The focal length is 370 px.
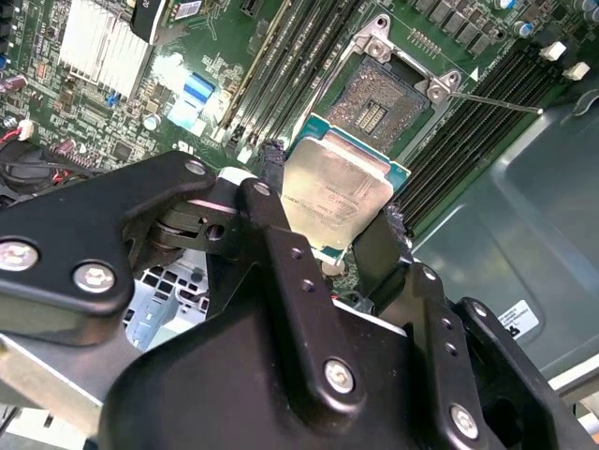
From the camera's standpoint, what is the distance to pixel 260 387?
0.200 feet

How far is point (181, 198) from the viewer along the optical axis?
0.310 feet

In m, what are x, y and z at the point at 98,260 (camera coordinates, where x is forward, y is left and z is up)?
(0.064, 0.034, -0.006)

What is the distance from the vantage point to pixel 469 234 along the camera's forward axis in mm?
245

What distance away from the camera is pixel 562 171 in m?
0.21

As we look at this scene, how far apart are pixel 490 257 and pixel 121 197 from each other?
0.21 metres

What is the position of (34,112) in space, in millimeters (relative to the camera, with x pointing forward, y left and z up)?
(247, 178, 74)

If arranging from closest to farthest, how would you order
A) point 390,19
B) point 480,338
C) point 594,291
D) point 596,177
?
1. point 480,338
2. point 594,291
3. point 596,177
4. point 390,19

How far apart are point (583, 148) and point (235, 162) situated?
8.29 inches

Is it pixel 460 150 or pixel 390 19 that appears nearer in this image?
pixel 390 19

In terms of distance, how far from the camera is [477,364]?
0.10m

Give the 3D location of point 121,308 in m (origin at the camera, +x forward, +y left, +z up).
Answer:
(0.061, 0.029, -0.014)

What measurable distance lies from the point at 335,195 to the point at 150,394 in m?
0.10

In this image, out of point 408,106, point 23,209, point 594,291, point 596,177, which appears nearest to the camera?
point 23,209

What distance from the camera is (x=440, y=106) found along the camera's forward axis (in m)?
0.23

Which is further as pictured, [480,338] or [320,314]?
[480,338]

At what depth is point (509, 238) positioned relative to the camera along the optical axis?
214 millimetres

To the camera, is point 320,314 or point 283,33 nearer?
point 320,314

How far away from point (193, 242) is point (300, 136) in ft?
0.19

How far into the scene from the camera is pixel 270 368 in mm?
65

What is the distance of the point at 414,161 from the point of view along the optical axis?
256 mm

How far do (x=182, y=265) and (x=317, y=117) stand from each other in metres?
0.24

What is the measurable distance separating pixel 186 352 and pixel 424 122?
224mm
